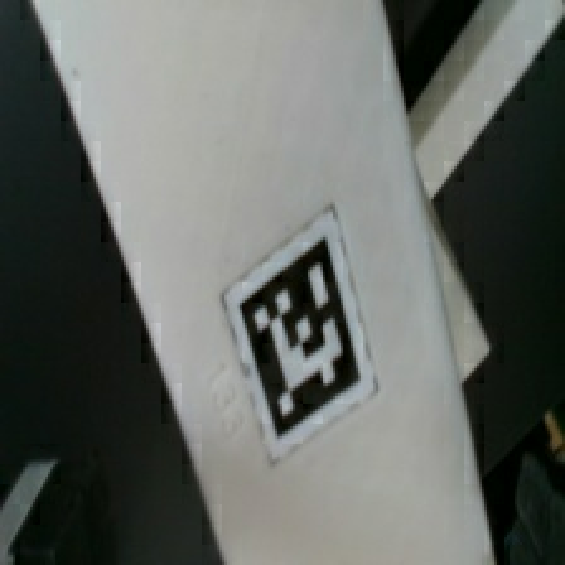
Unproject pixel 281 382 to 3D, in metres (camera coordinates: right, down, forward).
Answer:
(-0.001, 0.012, 0.085)

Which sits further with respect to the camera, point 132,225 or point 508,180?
point 508,180

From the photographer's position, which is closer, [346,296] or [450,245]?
[346,296]

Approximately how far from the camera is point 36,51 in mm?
235

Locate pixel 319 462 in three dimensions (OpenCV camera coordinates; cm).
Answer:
(0.7, 2.3, 8.8)

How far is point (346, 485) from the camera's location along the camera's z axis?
8.9cm

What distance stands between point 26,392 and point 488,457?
0.357m

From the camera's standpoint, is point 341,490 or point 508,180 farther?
point 508,180

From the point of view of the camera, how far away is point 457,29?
231mm

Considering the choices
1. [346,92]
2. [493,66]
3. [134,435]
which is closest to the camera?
[346,92]

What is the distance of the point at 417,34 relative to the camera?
0.762 ft

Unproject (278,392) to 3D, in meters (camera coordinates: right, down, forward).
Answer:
(-0.002, 0.014, 0.085)

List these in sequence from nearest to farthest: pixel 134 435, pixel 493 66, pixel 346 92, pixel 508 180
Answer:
1. pixel 346 92
2. pixel 493 66
3. pixel 508 180
4. pixel 134 435

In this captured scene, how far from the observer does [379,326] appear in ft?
0.269

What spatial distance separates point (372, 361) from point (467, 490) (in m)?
0.028

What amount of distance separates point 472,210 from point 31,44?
277 millimetres

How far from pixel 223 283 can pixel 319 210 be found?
21 millimetres

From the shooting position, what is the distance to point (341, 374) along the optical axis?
0.084 m

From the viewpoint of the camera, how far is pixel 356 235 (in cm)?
7.9

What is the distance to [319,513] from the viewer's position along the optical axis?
0.090 metres

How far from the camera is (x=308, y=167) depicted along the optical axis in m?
0.077
